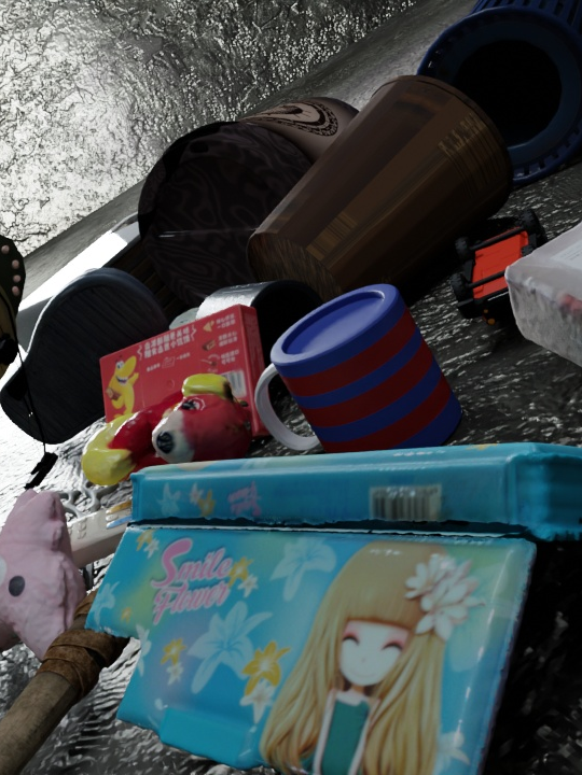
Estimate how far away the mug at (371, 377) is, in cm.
54.0
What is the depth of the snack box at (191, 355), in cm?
68.0
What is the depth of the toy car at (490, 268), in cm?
58.2
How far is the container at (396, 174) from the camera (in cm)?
73.6
